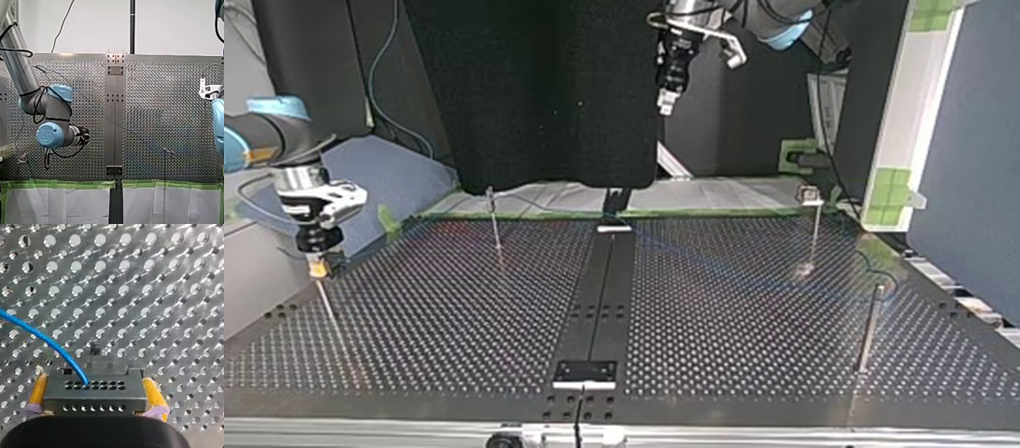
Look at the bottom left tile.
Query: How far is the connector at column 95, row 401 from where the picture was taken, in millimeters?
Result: Its depth is about 124 mm.
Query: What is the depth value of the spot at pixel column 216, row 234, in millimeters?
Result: Its depth is about 229 mm.
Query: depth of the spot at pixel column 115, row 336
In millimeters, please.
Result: It's about 261 mm away.
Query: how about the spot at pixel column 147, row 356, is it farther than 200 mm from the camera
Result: yes
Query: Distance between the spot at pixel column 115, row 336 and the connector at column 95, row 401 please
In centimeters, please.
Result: Around 14.0 cm, point to point.
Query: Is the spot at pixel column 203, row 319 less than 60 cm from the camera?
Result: yes
